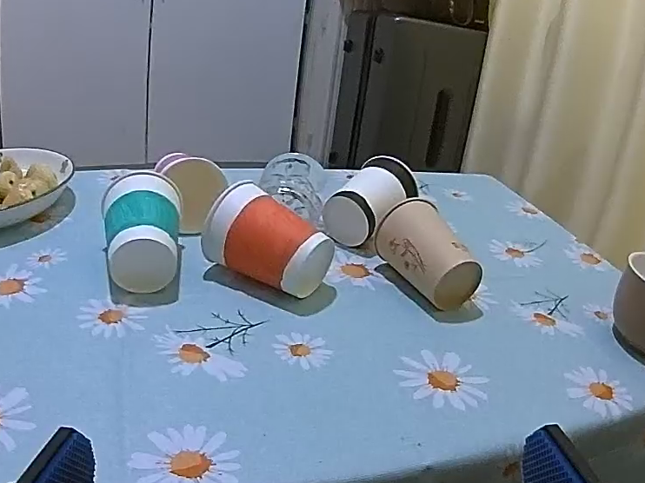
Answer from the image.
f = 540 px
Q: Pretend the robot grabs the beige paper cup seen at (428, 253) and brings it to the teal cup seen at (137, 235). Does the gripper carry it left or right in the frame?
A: left
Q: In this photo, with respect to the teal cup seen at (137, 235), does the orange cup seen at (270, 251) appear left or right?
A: right
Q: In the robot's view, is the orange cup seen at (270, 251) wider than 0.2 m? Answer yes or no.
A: no
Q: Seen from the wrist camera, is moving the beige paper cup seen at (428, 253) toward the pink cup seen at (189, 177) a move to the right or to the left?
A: left
